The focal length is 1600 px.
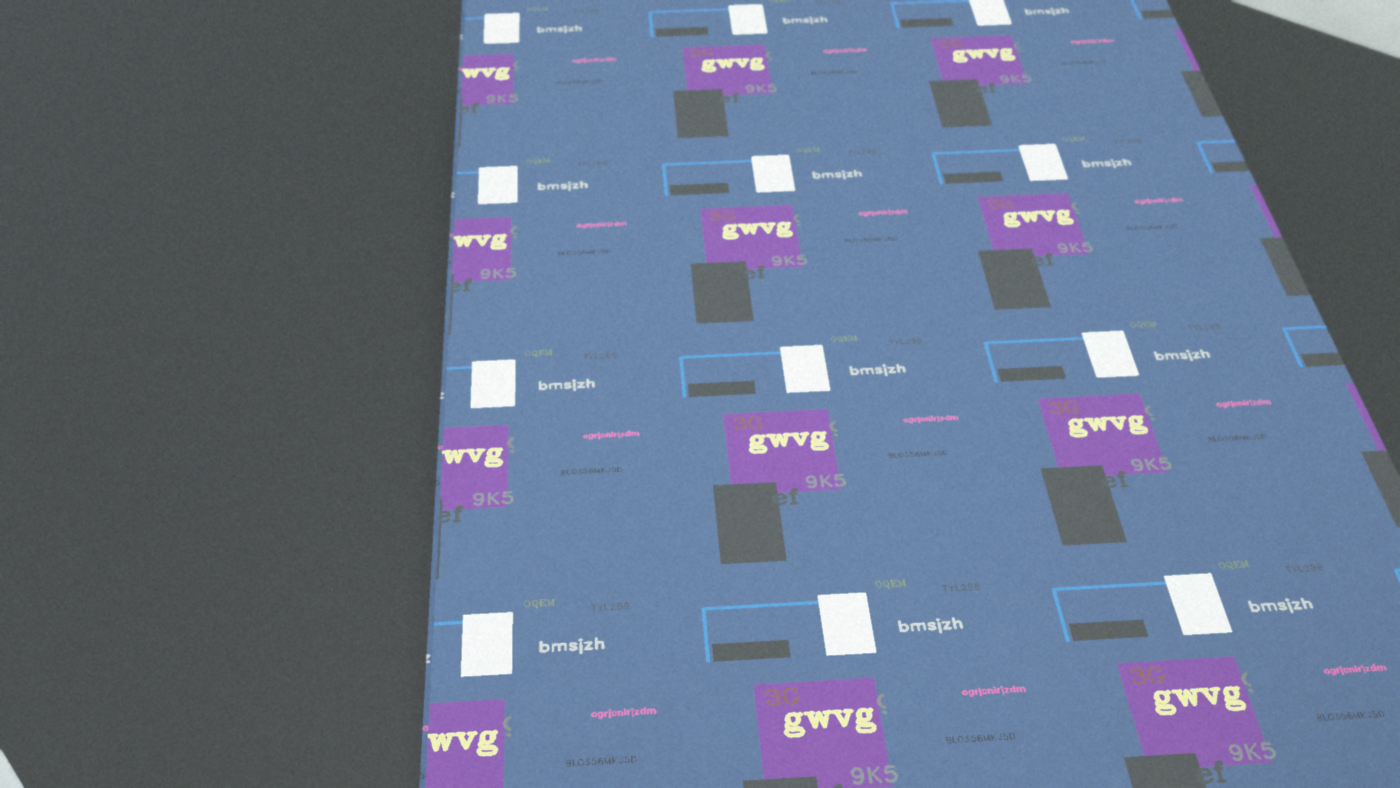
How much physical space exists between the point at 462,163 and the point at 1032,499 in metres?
0.14

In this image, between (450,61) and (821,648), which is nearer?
(821,648)

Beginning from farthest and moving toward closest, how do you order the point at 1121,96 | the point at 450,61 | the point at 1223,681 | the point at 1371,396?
the point at 450,61, the point at 1121,96, the point at 1371,396, the point at 1223,681

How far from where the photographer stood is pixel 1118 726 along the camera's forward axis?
0.775 ft

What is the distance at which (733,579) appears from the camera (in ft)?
0.83

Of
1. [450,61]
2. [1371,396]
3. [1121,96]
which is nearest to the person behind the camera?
[1371,396]

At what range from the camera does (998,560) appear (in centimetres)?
25.7

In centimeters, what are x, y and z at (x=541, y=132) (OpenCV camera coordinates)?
(-3.3, -5.5, 33.4)

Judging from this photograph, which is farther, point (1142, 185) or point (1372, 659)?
point (1142, 185)

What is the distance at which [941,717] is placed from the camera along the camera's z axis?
0.778ft

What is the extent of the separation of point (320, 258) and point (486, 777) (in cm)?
14.7

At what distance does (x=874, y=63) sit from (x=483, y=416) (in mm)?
130

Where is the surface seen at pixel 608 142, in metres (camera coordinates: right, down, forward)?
(-0.019, -0.052, 0.332)

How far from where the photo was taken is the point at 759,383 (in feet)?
0.93

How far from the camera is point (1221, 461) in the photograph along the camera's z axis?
0.892ft

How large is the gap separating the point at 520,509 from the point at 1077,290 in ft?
0.37

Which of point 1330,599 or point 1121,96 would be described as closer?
point 1330,599

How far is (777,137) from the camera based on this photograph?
333 mm

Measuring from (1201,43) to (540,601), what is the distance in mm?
240

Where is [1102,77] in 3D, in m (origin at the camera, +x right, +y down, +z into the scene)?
(0.088, -0.069, 0.348)

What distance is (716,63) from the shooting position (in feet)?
1.15

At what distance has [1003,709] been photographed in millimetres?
238

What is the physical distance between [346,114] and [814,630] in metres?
0.19
